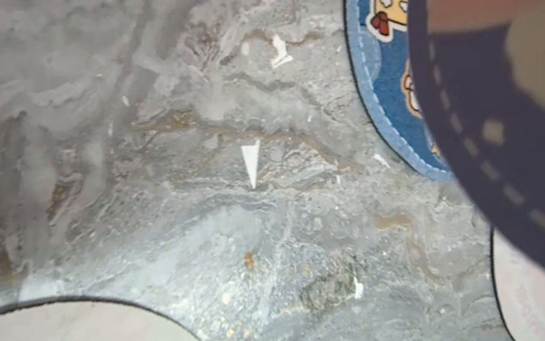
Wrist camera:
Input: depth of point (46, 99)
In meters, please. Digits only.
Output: 0.132
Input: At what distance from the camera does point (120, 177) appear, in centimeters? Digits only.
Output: 15.0
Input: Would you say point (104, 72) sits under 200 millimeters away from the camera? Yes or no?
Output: Yes
